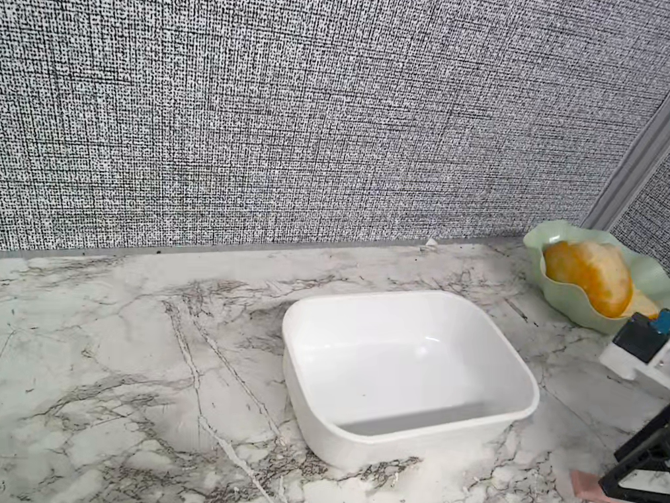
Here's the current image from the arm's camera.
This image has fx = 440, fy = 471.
Q: From where the camera sits, does the spot at (393,166) lie nearer than the spot at (196,470)?
A: Nope.
Q: From where the camera sits, does the spot at (213,253) lie nearer than the spot at (192,334)?
A: Nope.
Q: From where the camera sits, does the spot at (255,77) lie nearer than the spot at (628,27)?
A: Yep.
Q: How far off is the spot at (58,34) from whoever took this picture? Reply in plain English.
A: Around 16.7 inches.
